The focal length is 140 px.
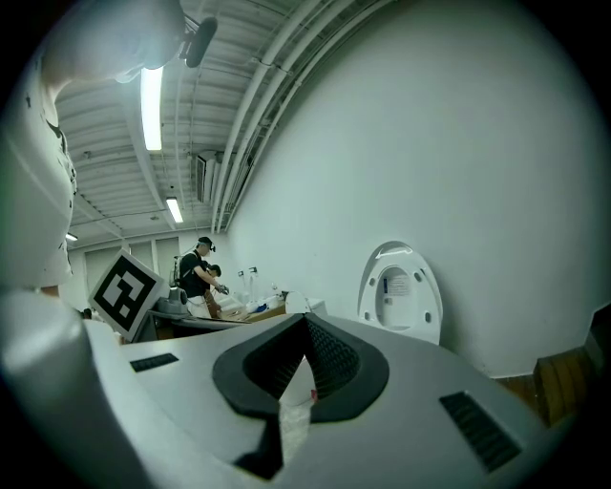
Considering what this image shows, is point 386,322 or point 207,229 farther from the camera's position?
point 207,229

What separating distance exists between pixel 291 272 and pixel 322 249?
1.927 feet

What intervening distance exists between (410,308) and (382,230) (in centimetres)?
44.9

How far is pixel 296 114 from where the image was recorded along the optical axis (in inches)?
47.49

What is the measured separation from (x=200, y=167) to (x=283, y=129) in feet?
4.461

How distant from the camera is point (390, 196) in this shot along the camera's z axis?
715mm

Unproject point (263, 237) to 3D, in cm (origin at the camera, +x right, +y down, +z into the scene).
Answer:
(-60.8, -6.6, 210.3)

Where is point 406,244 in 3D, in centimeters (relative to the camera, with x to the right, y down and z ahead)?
(50.1, 1.6, 62.2)

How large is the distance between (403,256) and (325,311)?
0.641 m

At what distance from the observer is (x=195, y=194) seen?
2.559m

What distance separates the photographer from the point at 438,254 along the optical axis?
0.545 m

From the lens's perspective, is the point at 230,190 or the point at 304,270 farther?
the point at 230,190

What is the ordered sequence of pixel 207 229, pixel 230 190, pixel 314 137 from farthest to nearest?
pixel 207 229 → pixel 230 190 → pixel 314 137

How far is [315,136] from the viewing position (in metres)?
1.079

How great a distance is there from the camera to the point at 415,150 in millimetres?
560

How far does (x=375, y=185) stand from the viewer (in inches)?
30.53

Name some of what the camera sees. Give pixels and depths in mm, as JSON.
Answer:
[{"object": "seat", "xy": [401, 291], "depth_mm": 623}]

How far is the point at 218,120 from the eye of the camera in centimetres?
131.8
